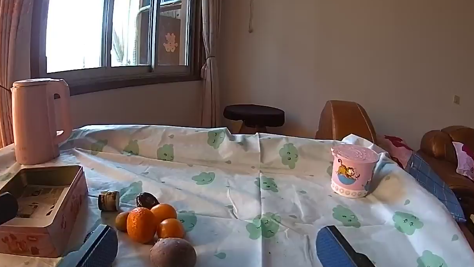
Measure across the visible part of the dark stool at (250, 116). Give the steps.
True size ≈ 58.1 cm
Edge pixels: (223, 112), (284, 122)
Size in pixels = √((284 - 223)² + (122 - 112)²) = 62 px
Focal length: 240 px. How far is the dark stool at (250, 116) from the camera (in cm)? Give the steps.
Distance from the camera = focal length · true size / size in pixels = 240 · 58.1 / 62 = 224.9 cm
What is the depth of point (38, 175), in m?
0.386
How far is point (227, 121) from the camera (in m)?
2.797
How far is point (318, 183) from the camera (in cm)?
47.1
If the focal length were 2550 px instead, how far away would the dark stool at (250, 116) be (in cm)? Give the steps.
Distance from the camera = focal length · true size / size in pixels = 2550 · 58.1 / 62 = 2389.6 cm
